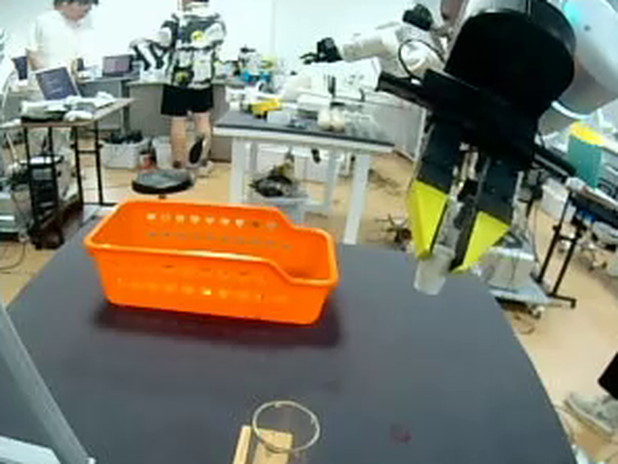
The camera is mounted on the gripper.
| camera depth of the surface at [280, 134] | 165 centimeters |
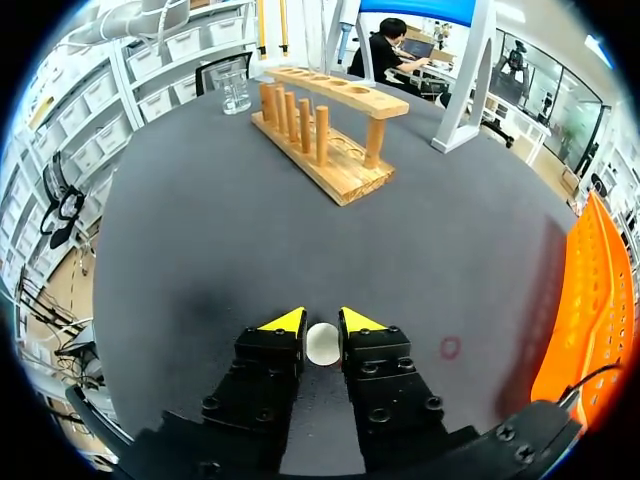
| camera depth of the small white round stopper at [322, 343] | 9 centimeters |
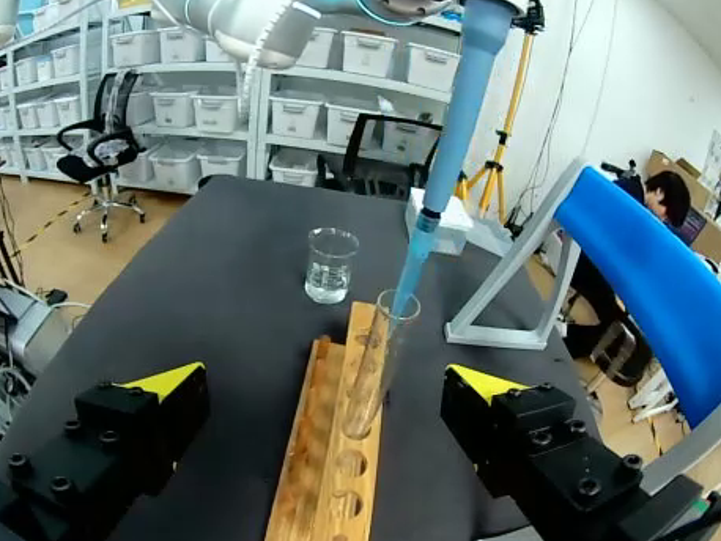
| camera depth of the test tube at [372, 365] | 17 centimeters |
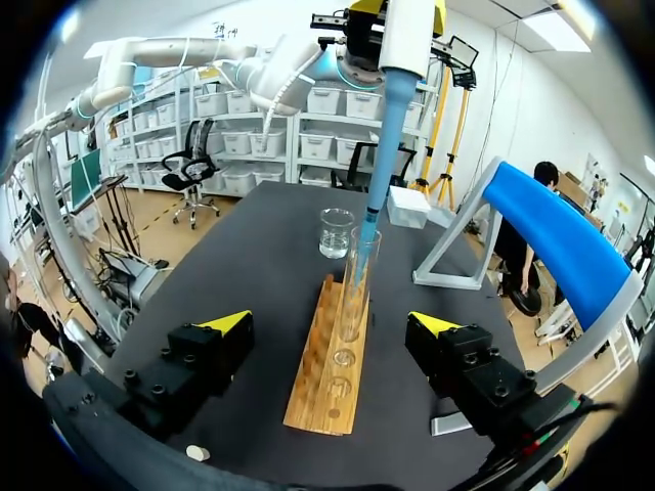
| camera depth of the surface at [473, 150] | 193 centimeters |
